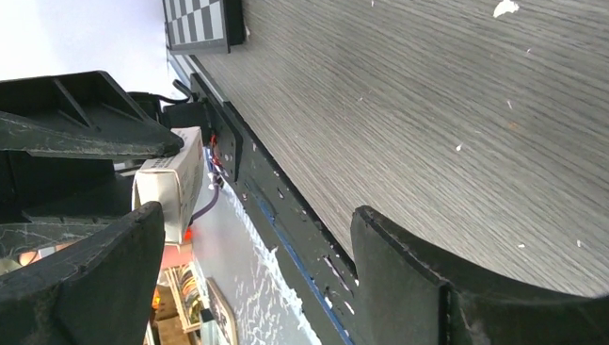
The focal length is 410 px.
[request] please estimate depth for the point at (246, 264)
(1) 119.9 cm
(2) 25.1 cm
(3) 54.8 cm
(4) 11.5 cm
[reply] (3)
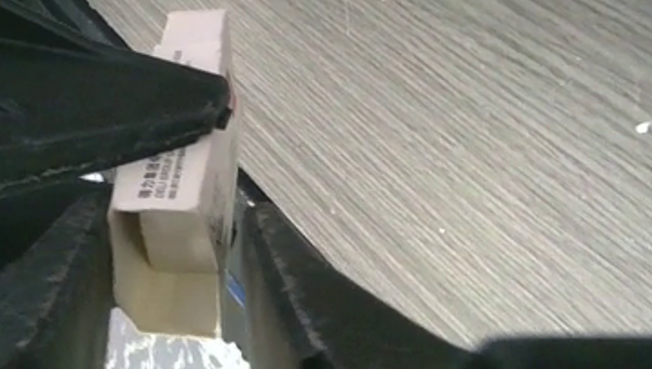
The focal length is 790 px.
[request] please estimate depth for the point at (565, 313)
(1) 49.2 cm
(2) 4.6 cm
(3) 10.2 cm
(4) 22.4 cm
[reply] (4)
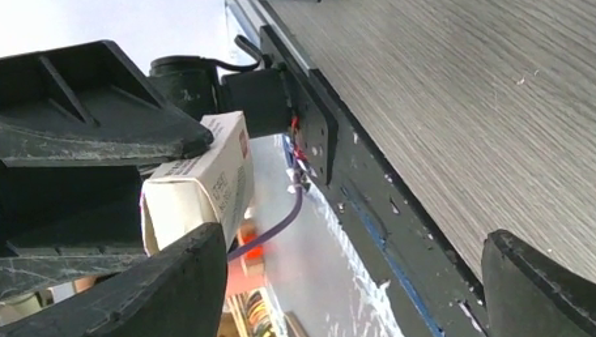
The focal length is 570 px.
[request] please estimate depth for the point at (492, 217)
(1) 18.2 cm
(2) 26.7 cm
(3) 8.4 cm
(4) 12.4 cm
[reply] (2)
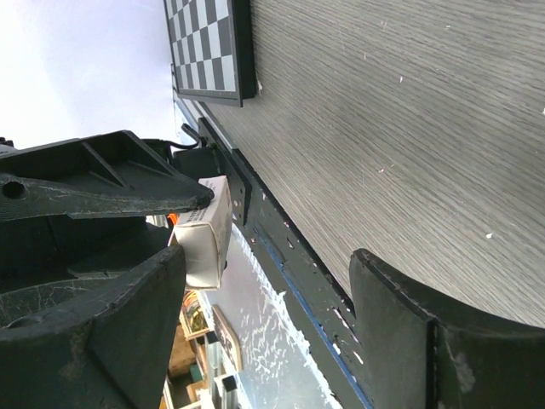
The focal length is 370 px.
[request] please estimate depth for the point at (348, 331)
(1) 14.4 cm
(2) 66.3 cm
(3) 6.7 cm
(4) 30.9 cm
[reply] (4)
